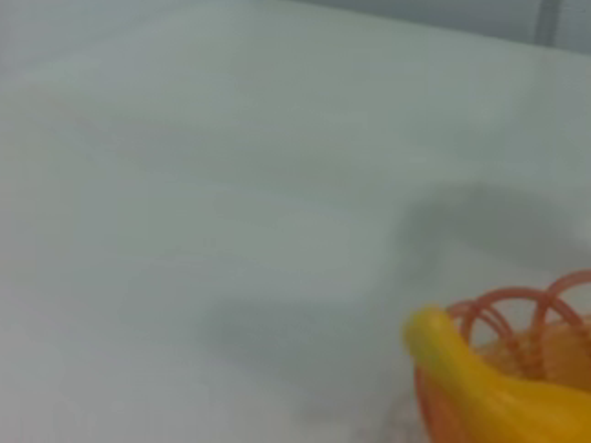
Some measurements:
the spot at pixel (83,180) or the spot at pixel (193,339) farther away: the spot at pixel (83,180)
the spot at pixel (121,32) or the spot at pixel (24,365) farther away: the spot at pixel (121,32)
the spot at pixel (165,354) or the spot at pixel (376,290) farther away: the spot at pixel (376,290)
